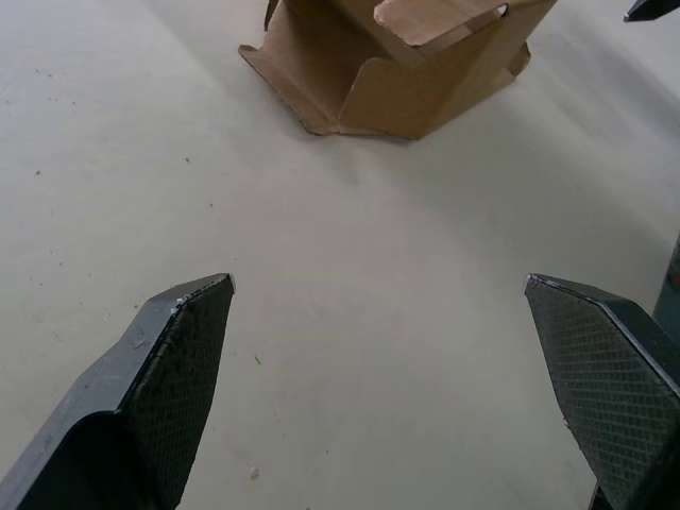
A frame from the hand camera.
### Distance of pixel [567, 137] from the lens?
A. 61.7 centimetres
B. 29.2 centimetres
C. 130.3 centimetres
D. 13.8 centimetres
B

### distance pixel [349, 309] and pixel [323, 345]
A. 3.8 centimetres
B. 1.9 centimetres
B

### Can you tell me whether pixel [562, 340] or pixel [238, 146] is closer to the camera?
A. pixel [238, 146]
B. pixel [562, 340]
B

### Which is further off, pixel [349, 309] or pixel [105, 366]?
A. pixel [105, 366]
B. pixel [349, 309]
B

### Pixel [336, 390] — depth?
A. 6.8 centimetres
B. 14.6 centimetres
B

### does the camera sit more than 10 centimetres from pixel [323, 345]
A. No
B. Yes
B

